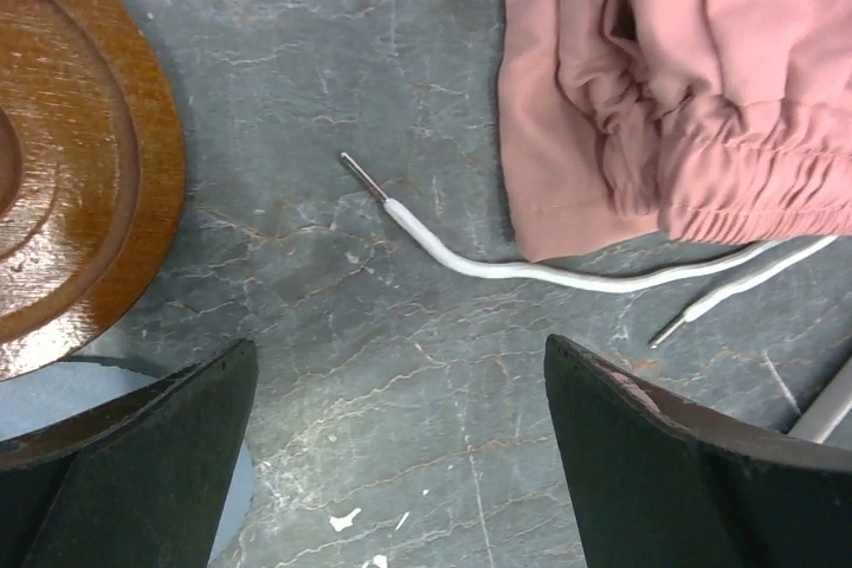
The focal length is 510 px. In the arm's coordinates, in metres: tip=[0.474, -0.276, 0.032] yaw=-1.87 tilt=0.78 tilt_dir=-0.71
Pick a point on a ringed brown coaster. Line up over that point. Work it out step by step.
Ringed brown coaster: pixel (39, 144)
Where the gripper would land: (374, 334)
Gap right in the image ≈ -0.083 m
Gap up in the image ≈ 0.056 m
Image right, in the arm's axes = (cos(yaw), sin(yaw)) = (cos(-1.87), sin(-1.87)) = (-0.295, -0.956)
Image up, in the arm's axes = (-sin(yaw), cos(yaw)) = (0.956, -0.295)
Move = gap right * image right + gap up * image up = -0.083 * (-0.295, -0.956) + 0.056 * (0.956, -0.295) = (0.078, 0.063) m
Goal = tip + move = (0.474, -0.276) + (0.078, 0.063) = (0.552, -0.213) m
Length of the move = sqrt(0.078^2 + 0.063^2) = 0.100 m
Lined up before the move (within 0.02 m)? 0.100 >= 0.02, so no
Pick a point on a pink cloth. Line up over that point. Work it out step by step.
Pink cloth: pixel (697, 115)
Where the gripper would land: (374, 334)
Gap right in the image ≈ 0.071 m
Gap up in the image ≈ 0.064 m
Image right, in the arm's axes = (cos(yaw), sin(yaw)) = (cos(-1.87), sin(-1.87)) = (-0.295, -0.956)
Image up, in the arm's axes = (-sin(yaw), cos(yaw)) = (0.956, -0.295)
Move = gap right * image right + gap up * image up = 0.071 * (-0.295, -0.956) + 0.064 * (0.956, -0.295) = (0.040, -0.087) m
Goal = tip + move = (0.474, -0.276) + (0.040, -0.087) = (0.514, -0.363) m
Length of the move = sqrt(0.040^2 + (-0.087)^2) = 0.096 m
Lined up before the move (within 0.02 m)? 0.096 >= 0.02, so no
